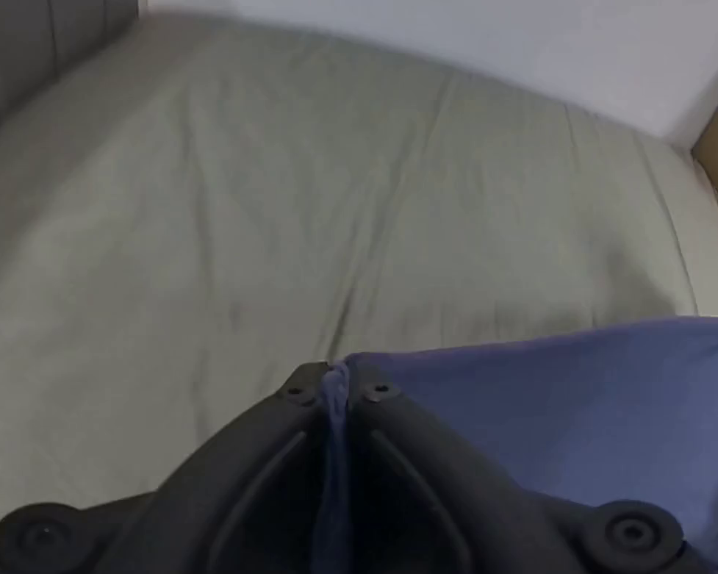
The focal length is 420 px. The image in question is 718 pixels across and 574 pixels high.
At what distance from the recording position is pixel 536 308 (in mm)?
458

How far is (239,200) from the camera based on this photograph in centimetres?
45.5

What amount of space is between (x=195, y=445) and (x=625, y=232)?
0.65 m

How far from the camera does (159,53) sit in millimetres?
622

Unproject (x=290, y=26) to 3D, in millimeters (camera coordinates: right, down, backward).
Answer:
(-149, -569, -785)

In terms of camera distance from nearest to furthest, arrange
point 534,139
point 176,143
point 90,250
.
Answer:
point 90,250 → point 176,143 → point 534,139

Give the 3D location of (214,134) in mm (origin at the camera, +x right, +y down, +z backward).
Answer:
(-196, -202, -515)

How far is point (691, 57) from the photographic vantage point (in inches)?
27.81

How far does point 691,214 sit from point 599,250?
381mm

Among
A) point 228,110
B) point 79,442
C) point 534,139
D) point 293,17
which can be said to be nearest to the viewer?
point 79,442

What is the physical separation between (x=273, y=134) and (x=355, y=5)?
45.2 centimetres

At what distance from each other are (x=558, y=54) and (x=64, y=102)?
0.99 meters

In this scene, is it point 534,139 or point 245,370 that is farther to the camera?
point 534,139

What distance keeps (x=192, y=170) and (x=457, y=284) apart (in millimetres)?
340

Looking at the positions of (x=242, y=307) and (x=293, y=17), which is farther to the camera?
(x=293, y=17)

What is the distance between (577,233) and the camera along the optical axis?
0.55m

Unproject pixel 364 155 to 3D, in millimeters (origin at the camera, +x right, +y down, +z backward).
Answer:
(8, -178, -549)

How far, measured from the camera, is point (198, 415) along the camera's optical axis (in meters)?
0.32

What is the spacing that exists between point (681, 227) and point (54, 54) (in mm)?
1181

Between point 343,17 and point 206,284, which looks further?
point 343,17

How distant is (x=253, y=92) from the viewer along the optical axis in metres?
0.59

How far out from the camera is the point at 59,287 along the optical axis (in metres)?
0.34

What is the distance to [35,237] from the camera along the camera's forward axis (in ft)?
1.19
